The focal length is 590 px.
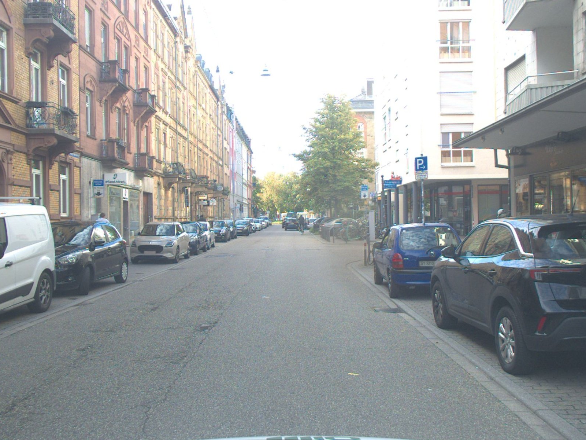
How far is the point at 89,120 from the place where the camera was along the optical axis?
27128 millimetres

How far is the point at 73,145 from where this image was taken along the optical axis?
21926 mm

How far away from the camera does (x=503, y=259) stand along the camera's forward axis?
5.71 meters

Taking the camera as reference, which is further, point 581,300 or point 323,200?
point 323,200

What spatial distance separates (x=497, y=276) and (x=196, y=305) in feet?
19.9

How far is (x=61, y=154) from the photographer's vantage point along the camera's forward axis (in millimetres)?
22025

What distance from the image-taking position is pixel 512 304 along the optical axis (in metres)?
6.10

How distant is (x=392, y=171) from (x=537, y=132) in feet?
85.3

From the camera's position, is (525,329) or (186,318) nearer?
(525,329)

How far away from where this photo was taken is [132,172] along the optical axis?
33.1m

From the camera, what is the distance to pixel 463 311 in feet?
24.3

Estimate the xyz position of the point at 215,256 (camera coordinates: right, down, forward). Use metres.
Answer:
(-3.38, 1.51, 25.54)

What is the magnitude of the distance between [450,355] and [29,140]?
17.6 meters

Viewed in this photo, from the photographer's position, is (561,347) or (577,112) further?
(577,112)

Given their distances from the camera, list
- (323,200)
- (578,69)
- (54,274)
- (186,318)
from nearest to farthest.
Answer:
(186,318), (54,274), (578,69), (323,200)

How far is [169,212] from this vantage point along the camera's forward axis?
142 feet

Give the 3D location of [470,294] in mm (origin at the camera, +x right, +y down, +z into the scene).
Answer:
(2153, 859, 7240)

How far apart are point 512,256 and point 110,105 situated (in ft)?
87.4

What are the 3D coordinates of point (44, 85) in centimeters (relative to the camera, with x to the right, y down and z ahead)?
(-922, -476, 2176)

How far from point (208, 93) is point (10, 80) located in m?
47.3

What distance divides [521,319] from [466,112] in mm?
29130

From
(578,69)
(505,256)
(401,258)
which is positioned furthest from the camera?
(578,69)

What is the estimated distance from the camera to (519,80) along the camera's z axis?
18.3 meters
